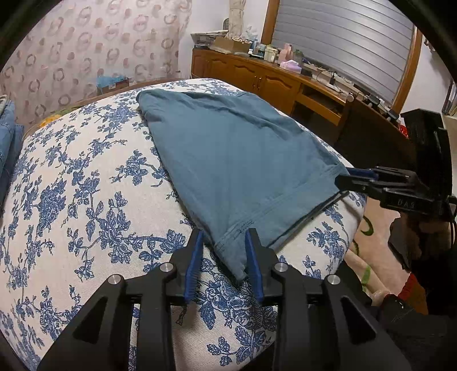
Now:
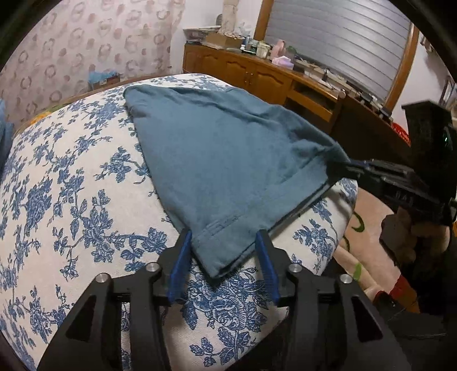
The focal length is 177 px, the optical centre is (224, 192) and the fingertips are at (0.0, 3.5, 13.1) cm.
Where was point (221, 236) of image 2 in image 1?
[240, 239]
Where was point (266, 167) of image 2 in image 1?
[279, 172]
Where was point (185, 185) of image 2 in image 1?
[203, 189]
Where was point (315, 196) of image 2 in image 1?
[327, 202]
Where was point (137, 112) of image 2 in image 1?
[151, 116]
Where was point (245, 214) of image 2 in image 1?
[261, 218]
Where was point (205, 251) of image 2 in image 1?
[230, 255]
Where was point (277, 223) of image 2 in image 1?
[292, 227]
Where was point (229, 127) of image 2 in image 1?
[242, 132]
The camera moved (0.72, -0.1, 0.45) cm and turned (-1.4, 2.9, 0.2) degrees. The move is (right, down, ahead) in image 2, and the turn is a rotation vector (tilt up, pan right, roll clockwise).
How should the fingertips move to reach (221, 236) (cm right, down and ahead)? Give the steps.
Match in image 1: (240, 239)
Lens distortion: small
With the camera's turn undone = (240, 239) rotated by (1.4, -2.9, -0.2) degrees = (231, 234)
Shift in x = 231 - 221 = 10 px
Pixels from centre = 231 - 224 = 7 px
Depth = (focal length * move right - pixels from centre * move ahead) / shift = (177 * 0.72 - 7 * 0.45) / 10 = (127.44 - 3.15) / 10 = 124.29 / 10 = 12.4 cm
Right of the camera = (x - centre x) * depth / focal length = (221 - 224) * 12.4 / 177 = -0.2 cm
Down from the camera = (y - centre y) * depth / focal length = (236 - 192) * 12.4 / 177 = 3.1 cm
Offset = (right, down, depth) - fingertips = (-0.2, 3.1, 12.4) - (0.0, 3.5, 13.1) = (-0.2, -0.4, -0.7) cm
Between the fingers? yes
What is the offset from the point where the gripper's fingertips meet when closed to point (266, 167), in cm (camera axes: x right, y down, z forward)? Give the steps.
Match in image 1: (279, 172)
Lens distortion: small
With the camera's turn undone = (279, 172) rotated by (1.4, -2.9, -0.2) degrees = (269, 168)
Shift in x = 269 - 266 = 3 px, too small to triangulate
Depth by eye ≈ 18.7 cm
Right of the camera = (x - centre x) * depth / focal length = (266 - 224) * 18.7 / 177 = 4.4 cm
Down from the camera = (y - centre y) * depth / focal length = (167 - 192) * 18.7 / 177 = -2.6 cm
Offset = (right, down, depth) - fingertips = (4.4, -2.6, 18.7) - (0.0, 3.5, 13.1) = (4.4, -6.1, 5.6) cm
Between the fingers? no
